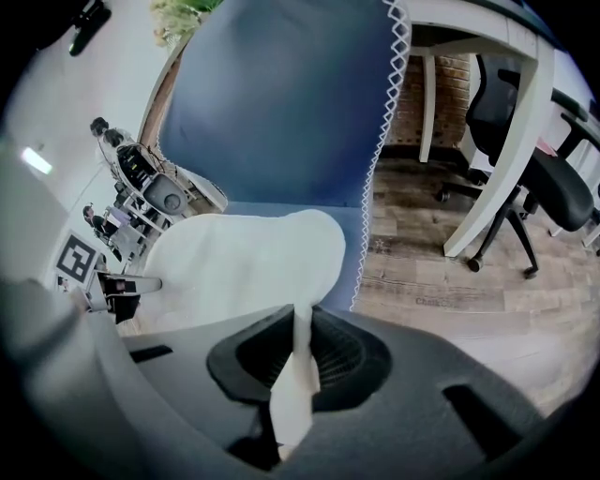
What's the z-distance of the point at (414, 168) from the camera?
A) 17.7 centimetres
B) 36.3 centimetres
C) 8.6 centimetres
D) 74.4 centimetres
D
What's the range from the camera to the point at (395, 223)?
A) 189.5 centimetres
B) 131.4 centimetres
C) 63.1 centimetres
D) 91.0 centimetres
C
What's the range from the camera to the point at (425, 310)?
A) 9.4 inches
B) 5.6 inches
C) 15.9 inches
C
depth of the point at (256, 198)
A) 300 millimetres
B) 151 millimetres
A
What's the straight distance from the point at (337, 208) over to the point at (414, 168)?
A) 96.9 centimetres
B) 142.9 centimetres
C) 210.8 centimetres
A
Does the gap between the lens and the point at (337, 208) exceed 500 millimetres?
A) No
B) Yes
A
